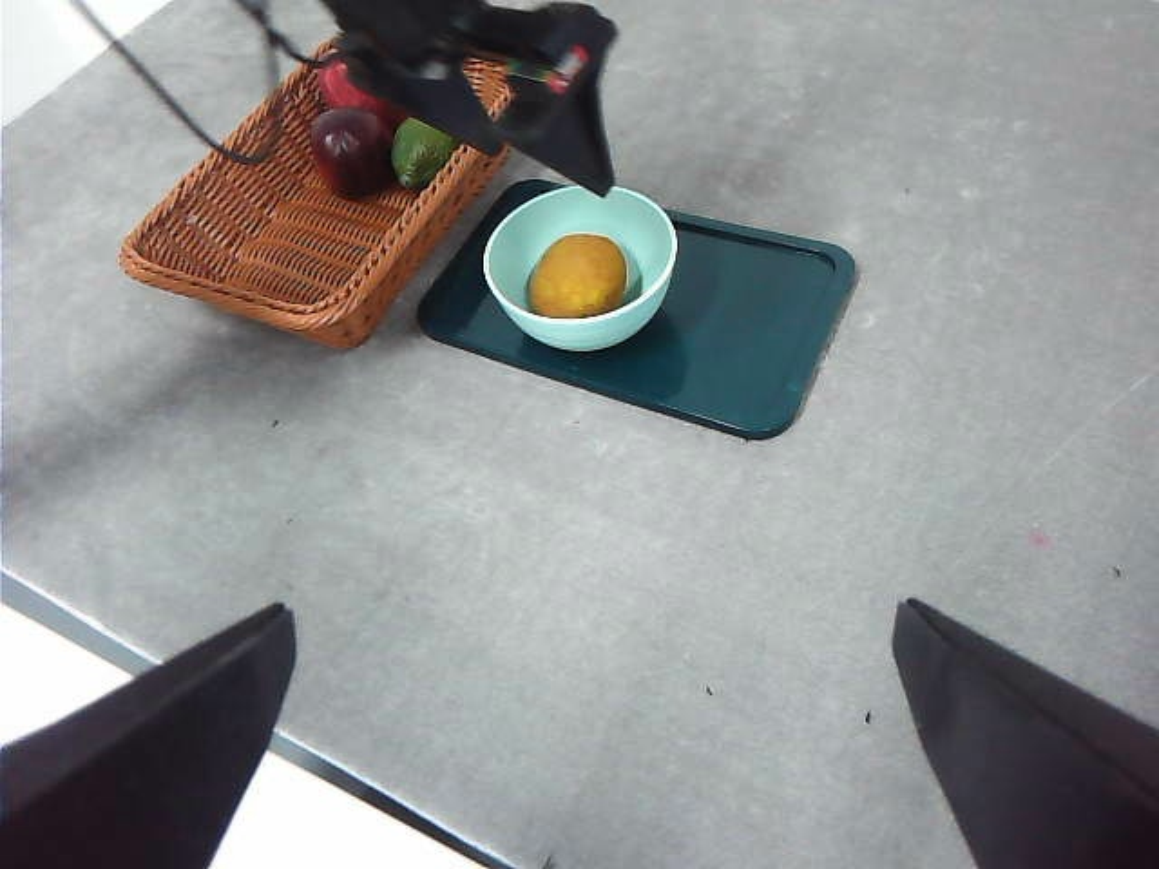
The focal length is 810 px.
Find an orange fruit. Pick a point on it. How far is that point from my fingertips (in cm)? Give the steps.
Where the fingertips would meet: pixel (600, 628), depth: about 12.3 cm
Orange fruit: pixel (576, 277), depth: about 50.2 cm
Forward = object depth - fingertip depth = 50.2 - 12.3 = 37.9 cm
Right of the fingertips: about -1.2 cm
Down from the fingertips: about -12.5 cm
Distance = sqrt(forward^2 + right^2 + down^2) = sqrt(37.9^2 + (-1.2)^2 + (-12.5)^2) = 39.9 cm
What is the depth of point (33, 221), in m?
0.685
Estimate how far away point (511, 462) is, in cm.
49.1
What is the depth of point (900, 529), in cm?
43.7
